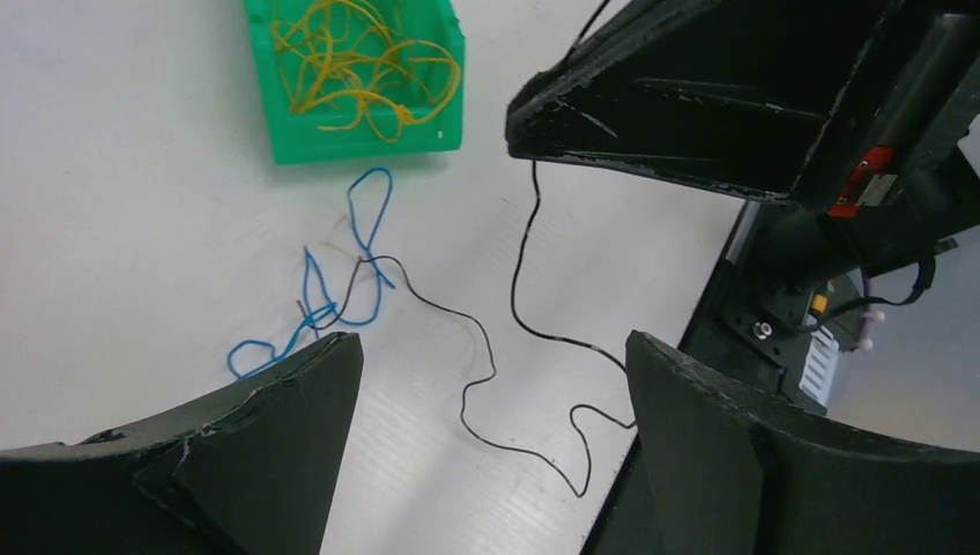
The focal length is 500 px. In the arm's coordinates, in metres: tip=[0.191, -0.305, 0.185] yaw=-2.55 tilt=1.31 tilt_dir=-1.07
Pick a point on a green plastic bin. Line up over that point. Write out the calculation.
Green plastic bin: pixel (304, 143)
Where the gripper would land: (407, 424)
Error right in the picture ≈ -0.078 m
Error up in the picture ≈ 0.153 m
Picture right, in the arm's axes = (cos(yaw), sin(yaw)) = (cos(-2.55), sin(-2.55)) = (-0.830, -0.558)
Picture up, in the arm's axes = (-sin(yaw), cos(yaw)) = (0.558, -0.830)
Move = error right · picture right + error up · picture up = -0.078 · (-0.830, -0.558) + 0.153 · (0.558, -0.830) = (0.150, -0.083) m
New position = tip + move = (0.191, -0.305) + (0.150, -0.083) = (0.341, -0.388) m
Distance to move = √(0.150² + (-0.083)²) = 0.171 m
Lined up before the move (within 0.02 m)? 0.171 ≥ 0.02, so no
